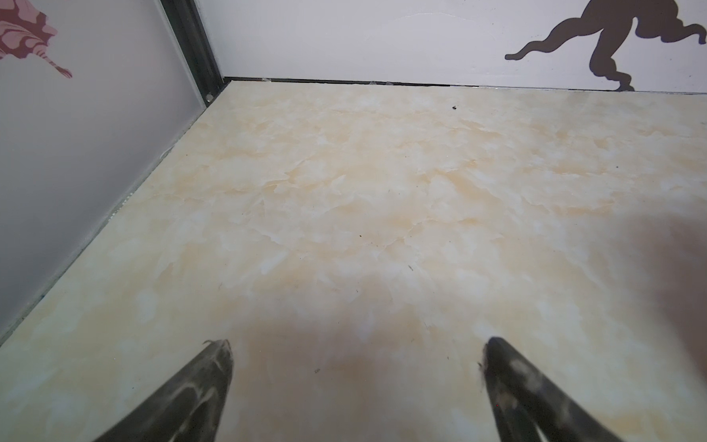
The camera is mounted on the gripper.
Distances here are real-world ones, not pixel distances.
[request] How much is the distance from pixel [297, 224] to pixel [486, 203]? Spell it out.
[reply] Seventeen centimetres
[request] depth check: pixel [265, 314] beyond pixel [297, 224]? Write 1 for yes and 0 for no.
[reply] 0
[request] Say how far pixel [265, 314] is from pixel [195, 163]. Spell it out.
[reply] Eighteen centimetres
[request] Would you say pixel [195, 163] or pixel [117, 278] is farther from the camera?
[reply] Pixel [195, 163]
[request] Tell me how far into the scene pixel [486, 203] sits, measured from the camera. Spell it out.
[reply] Twenty-four centimetres
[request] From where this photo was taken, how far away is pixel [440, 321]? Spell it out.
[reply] Eighteen centimetres
